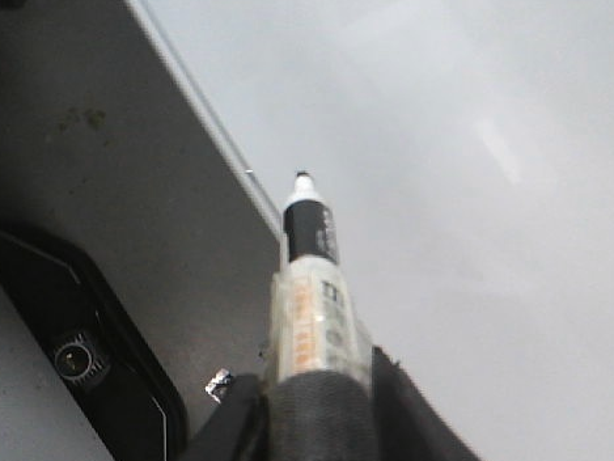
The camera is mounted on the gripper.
What depth would a depth sensor at the camera report for the spot at [549, 165], in cm? Just the number.
29
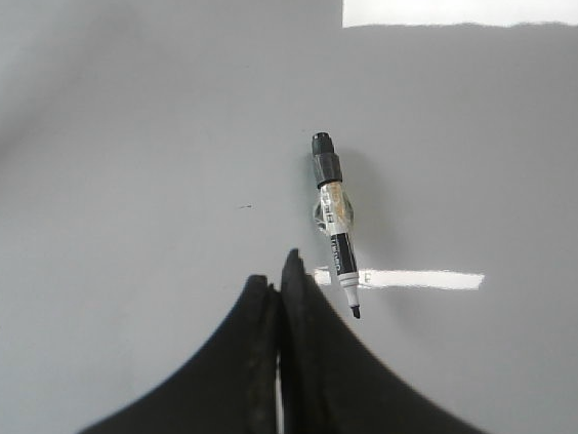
What depth would a depth sensor at the camera report for the spot at [422, 38], in cm? Just the number.
42
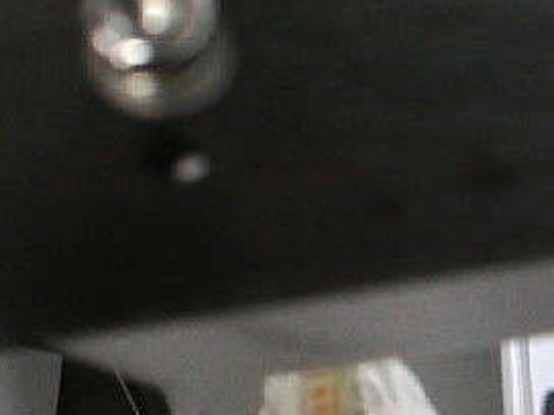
What depth would a depth sensor at the camera report for the spot at [420, 7], in cm? Just the number.
6
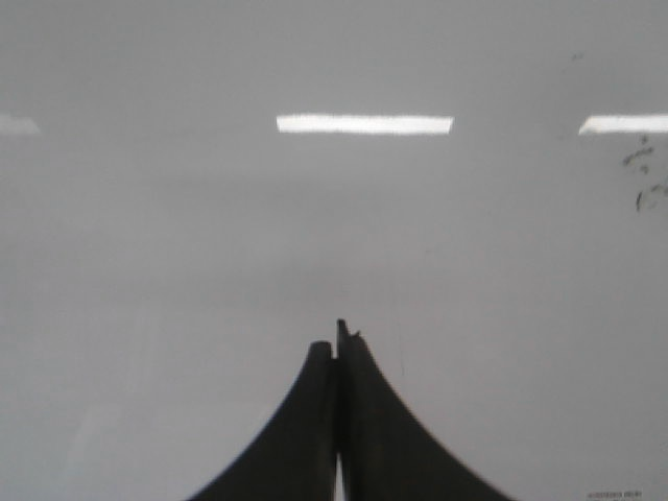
What depth would a depth sensor at the camera report for the spot at [625, 247], in cm? Just the number.
38
